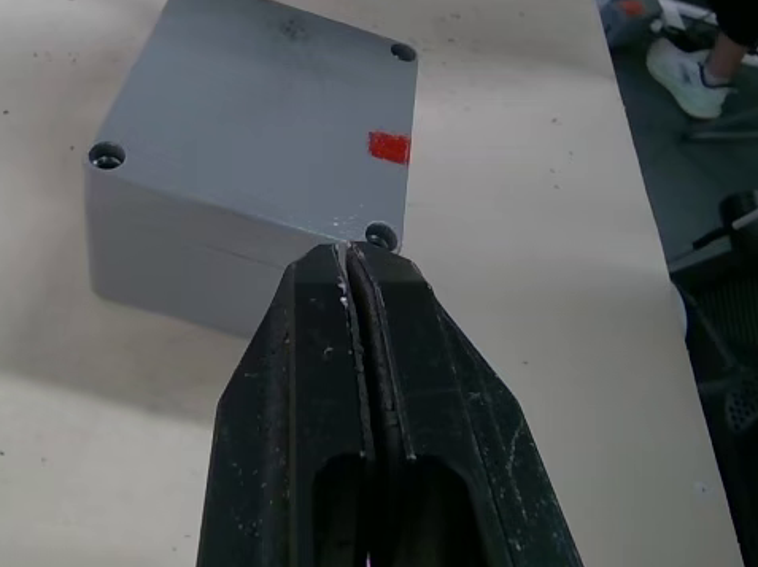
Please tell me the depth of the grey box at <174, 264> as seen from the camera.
It's roughly 153 mm from the lens.
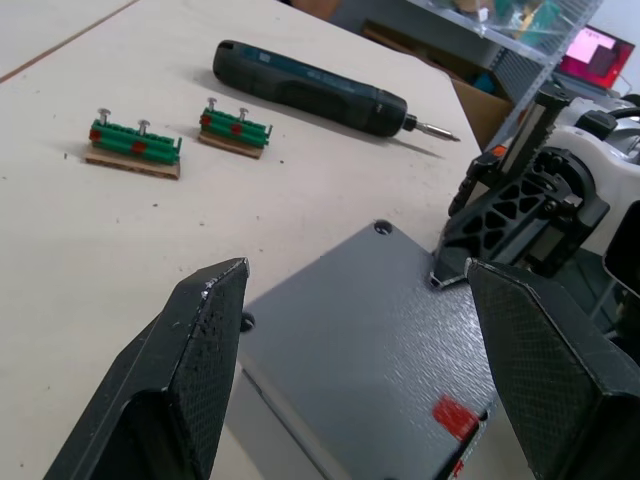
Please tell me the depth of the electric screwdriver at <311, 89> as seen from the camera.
It's roughly 328 mm from the lens.
